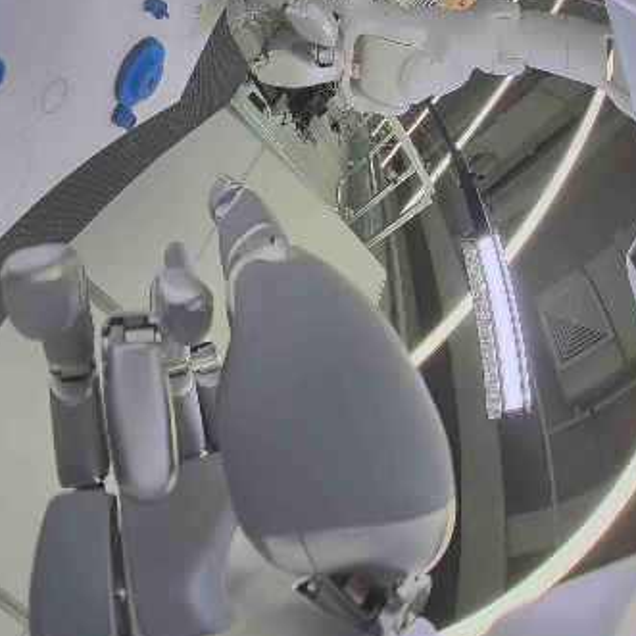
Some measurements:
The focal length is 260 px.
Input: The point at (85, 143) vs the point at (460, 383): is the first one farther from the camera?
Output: no
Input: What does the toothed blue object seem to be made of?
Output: Blue plastic
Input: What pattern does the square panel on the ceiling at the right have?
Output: It has a pattern of squares nested one inside another.
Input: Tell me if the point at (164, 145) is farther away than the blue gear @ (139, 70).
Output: yes
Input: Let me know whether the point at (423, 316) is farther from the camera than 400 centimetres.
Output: no
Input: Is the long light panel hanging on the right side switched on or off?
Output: On
